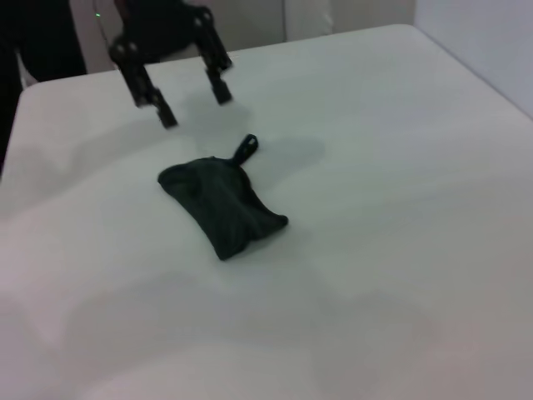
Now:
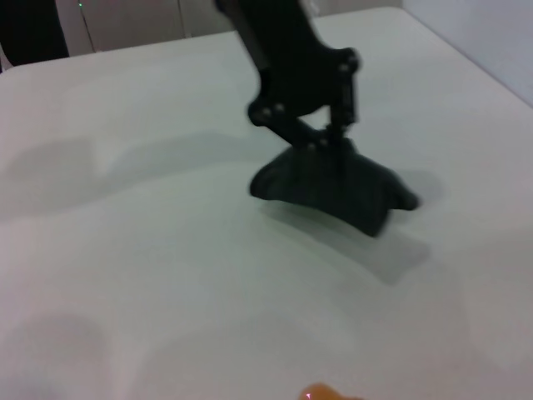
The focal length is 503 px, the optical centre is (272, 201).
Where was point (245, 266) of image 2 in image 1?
[260, 280]
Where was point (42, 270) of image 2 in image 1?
[66, 282]
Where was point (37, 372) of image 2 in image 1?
[62, 381]
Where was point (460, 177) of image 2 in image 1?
[470, 194]
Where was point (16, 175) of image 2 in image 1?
[41, 190]
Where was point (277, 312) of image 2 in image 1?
[291, 325]
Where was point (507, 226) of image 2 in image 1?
[516, 243]
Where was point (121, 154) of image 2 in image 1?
[141, 170]
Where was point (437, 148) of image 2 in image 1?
[448, 165]
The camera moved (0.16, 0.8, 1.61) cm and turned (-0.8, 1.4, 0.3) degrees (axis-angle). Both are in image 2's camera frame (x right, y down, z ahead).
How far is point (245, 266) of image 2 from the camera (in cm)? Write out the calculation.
Same point in image 1: (260, 280)
Lens distortion: small
With the camera's turn undone = (260, 280) rotated by (0.8, -1.4, -0.3) degrees = (248, 273)
Shift in y = 273 - 266 = 7 px, too small to triangulate
Depth by eye ≈ 40.8 cm
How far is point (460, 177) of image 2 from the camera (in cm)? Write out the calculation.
Same point in image 1: (470, 194)
Lens distortion: small
With the camera's turn undone = (470, 194) rotated by (0.8, -1.4, -0.3) degrees = (456, 186)
Shift in y = 186 - 177 = 9 px, too small to triangulate
Depth by eye ≈ 48.0 cm
